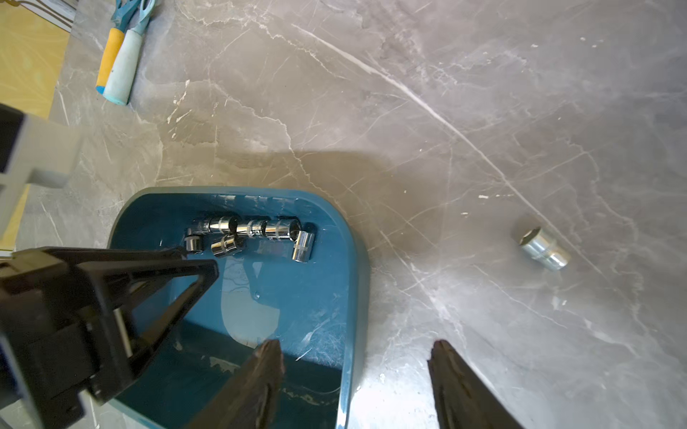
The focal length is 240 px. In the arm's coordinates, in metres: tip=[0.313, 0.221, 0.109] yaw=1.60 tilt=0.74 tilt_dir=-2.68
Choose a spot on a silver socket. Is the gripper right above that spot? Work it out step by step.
Silver socket: pixel (537, 242)
Spot straight below the gripper: (395, 309)
Offset right in the image: about 0.093 m
Offset up in the image: about 0.046 m
Image right, in the arm's axes = (cos(yaw), sin(yaw)) = (cos(1.60), sin(1.60)) = (-0.029, 1.000)
Image up, in the arm's axes = (-sin(yaw), cos(yaw)) = (-1.000, -0.029)
Move = offset right * image right + offset up * image up = 0.093 * (-0.029, 1.000) + 0.046 * (-1.000, -0.029) = (-0.049, 0.092) m
New position = tip + move = (0.313, 0.221) + (-0.049, 0.092) = (0.264, 0.313) m
Length of the move = sqrt((-0.049)^2 + 0.092^2) = 0.104 m
Lined up (within 0.02 m)? 0.104 >= 0.02, so no
